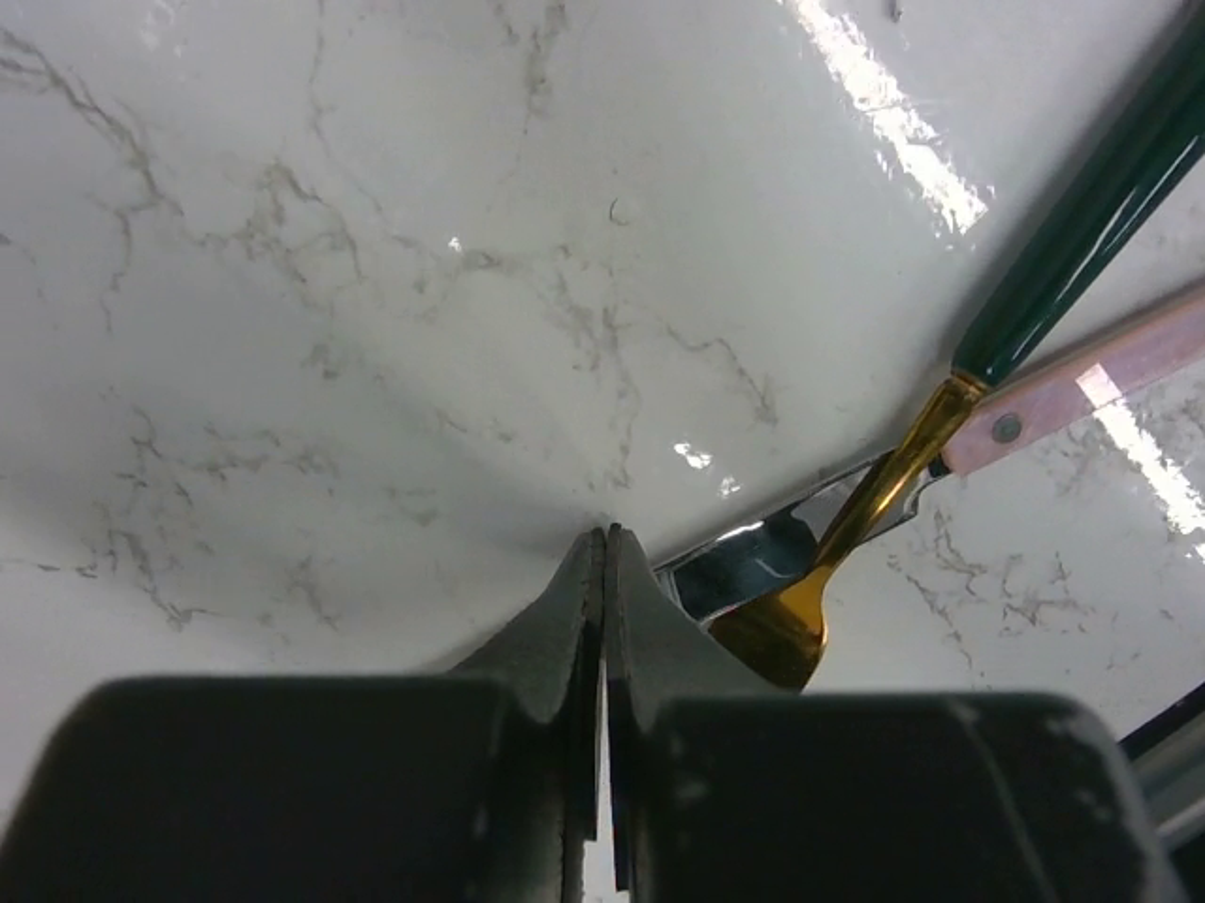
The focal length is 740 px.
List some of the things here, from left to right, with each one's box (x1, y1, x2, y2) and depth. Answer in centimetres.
1. knife with pink handle: [657, 284, 1205, 621], 15.5 cm
2. gold spoon with green handle: [710, 6, 1205, 690], 12.1 cm

